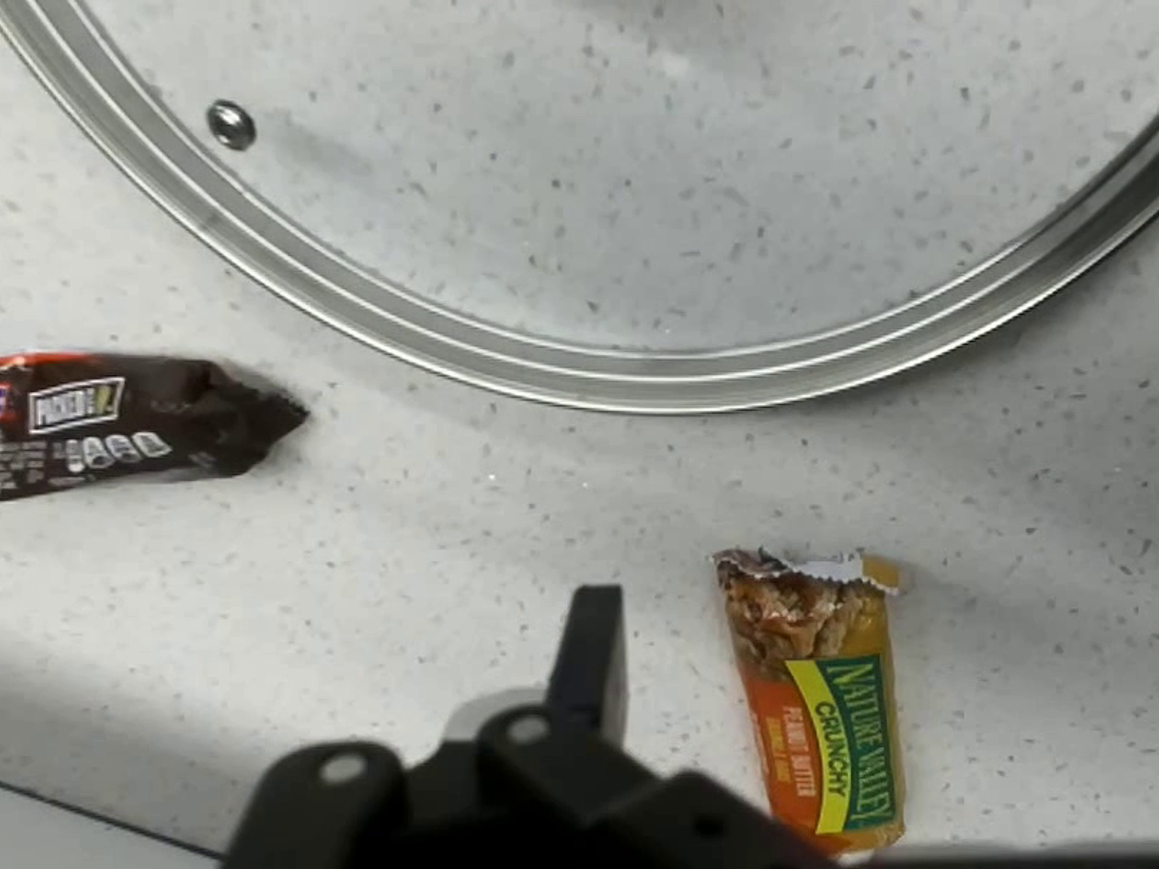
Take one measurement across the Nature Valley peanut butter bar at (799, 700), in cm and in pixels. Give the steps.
Real size ~ 4.0 cm
Opposite edges: (748, 702), (894, 698)
Size in the image = sqrt((894 - 748)**2 + (702 - 698)**2) = 146 px
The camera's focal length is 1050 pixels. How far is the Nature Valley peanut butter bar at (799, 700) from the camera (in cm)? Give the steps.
Depth = focal length * real size / size in the image = 1050 * 4.0 / 146 = 28.8 cm
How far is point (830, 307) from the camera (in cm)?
24.4
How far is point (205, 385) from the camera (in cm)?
25.2
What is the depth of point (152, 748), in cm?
36.5
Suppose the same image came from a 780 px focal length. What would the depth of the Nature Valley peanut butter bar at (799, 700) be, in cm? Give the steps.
Depth = focal length * real size / size in the image = 780 * 4.0 / 146 = 21.4 cm
